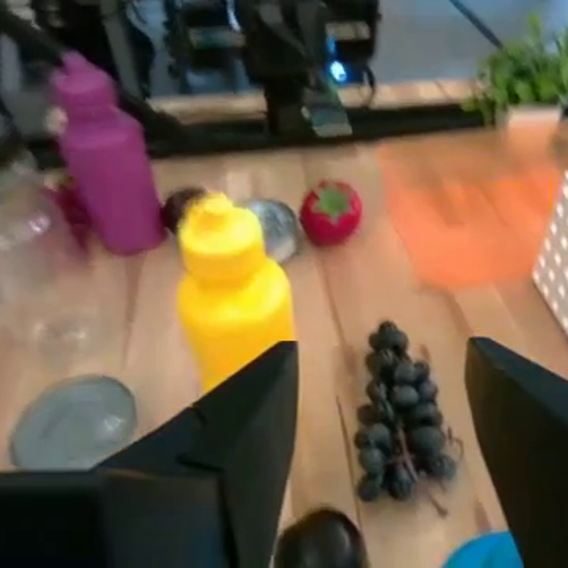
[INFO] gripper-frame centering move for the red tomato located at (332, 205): left by 0.02m, down by 0.06m
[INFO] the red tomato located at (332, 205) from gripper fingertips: 0.42m
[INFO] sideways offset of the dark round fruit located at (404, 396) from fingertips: right by 0.03m
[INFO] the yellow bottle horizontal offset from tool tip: left by 0.08m
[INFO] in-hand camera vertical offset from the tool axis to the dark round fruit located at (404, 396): down by 0.15m
